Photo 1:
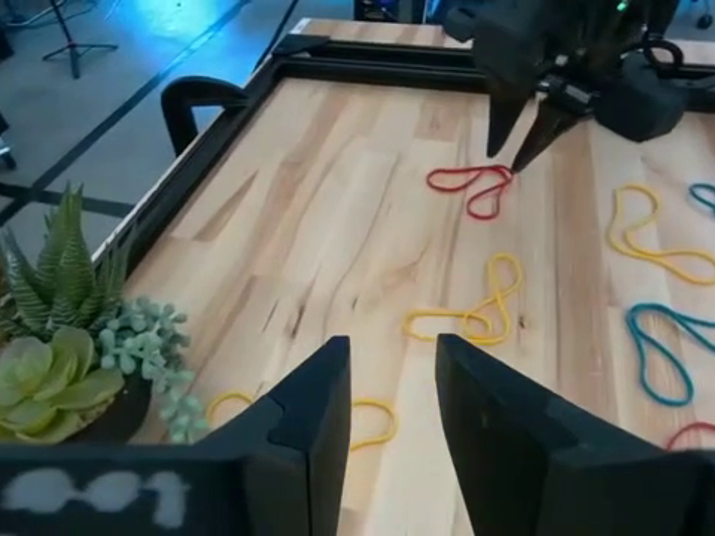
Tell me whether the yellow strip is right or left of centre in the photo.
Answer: right
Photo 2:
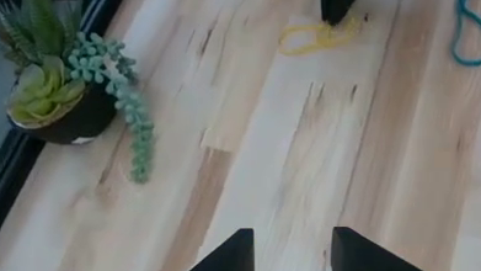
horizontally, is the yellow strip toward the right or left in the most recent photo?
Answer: right
